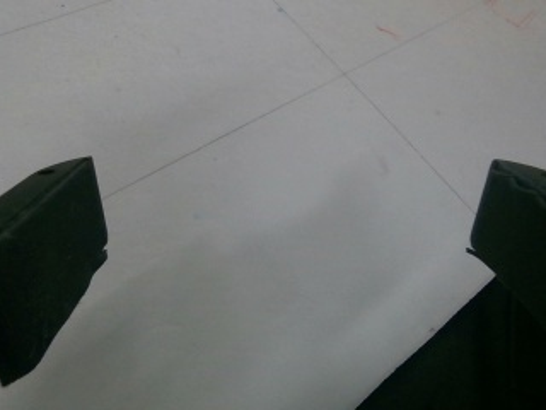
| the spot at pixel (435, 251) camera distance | 147 millimetres |
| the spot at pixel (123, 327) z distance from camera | 118 millimetres |
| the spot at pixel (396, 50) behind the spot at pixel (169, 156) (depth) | 45 millimetres |
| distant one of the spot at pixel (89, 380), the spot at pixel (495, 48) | the spot at pixel (495, 48) |
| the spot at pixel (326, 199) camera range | 149 millimetres |
